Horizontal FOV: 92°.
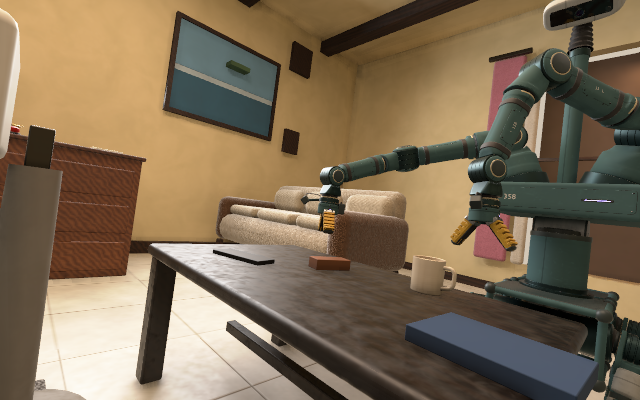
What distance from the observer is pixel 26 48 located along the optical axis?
2.468 meters

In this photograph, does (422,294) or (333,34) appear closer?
(422,294)

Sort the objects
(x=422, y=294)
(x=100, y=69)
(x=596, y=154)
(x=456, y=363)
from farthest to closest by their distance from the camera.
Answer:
1. (x=596, y=154)
2. (x=100, y=69)
3. (x=422, y=294)
4. (x=456, y=363)

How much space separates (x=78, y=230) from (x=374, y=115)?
160.19 inches

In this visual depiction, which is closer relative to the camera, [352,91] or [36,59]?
[36,59]

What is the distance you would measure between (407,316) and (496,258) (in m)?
3.224

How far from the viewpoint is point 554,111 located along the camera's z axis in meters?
3.397

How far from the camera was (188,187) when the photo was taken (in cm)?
342.6

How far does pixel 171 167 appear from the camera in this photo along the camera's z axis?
3288 millimetres

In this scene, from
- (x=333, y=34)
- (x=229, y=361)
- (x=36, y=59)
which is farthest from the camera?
(x=333, y=34)

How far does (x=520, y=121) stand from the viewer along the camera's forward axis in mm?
782

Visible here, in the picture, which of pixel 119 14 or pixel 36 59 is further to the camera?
pixel 119 14

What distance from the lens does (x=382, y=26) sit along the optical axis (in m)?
3.837

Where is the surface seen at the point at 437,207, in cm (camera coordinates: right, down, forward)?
(152.2, 9.7, 398.5)

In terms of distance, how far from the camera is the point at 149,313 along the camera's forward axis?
1.046 meters

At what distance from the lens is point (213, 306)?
6.114 feet

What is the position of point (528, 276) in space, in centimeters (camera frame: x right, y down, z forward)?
(70.3, 25.8, 103.7)

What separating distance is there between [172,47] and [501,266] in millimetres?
4220

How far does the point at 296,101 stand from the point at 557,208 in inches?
153.84

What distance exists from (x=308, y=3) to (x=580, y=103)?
149.00 inches

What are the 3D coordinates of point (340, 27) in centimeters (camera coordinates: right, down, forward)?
(28.2, -237.4, 423.3)

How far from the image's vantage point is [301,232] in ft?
7.750

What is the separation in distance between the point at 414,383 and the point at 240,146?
12.271 ft
